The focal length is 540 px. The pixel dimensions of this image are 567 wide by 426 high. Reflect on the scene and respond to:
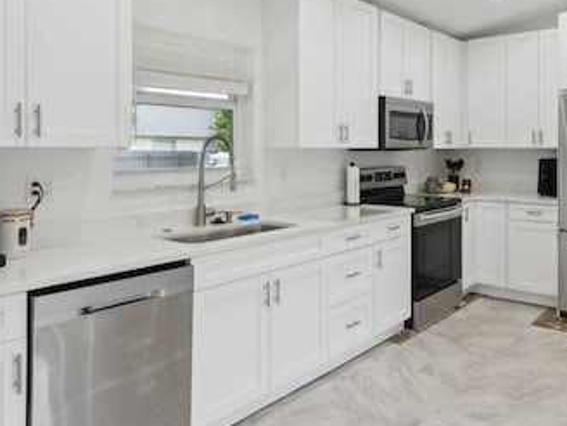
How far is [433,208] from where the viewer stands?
4043 millimetres

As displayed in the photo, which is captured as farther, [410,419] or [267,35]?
[267,35]

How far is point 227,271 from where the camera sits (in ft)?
8.58

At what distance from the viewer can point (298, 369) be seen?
304 centimetres

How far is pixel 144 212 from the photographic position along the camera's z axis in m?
3.04

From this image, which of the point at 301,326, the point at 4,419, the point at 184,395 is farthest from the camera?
the point at 301,326

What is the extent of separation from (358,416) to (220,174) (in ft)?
5.20

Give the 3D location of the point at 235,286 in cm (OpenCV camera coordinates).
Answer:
(-21, 34, 266)

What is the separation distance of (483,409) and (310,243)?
49.6 inches

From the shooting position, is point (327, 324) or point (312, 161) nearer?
point (327, 324)

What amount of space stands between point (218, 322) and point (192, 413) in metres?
0.38

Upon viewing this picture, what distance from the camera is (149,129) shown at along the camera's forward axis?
10.1 ft

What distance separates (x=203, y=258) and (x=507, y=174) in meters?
3.66

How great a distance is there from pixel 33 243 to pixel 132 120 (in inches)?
27.7

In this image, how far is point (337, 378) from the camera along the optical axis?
326cm

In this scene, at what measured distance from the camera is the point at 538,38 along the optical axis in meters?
4.36

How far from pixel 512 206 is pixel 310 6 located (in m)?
2.45

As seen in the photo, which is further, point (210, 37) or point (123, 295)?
point (210, 37)

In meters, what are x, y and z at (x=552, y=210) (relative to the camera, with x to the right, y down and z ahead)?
(2.22, -0.01, 4.18)

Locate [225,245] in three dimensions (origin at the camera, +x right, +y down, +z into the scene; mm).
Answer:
(-247, 137, 2563)

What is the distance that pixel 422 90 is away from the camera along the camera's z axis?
14.4ft

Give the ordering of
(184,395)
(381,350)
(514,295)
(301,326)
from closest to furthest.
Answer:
(184,395)
(301,326)
(381,350)
(514,295)

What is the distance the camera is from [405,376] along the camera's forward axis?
3.22 m
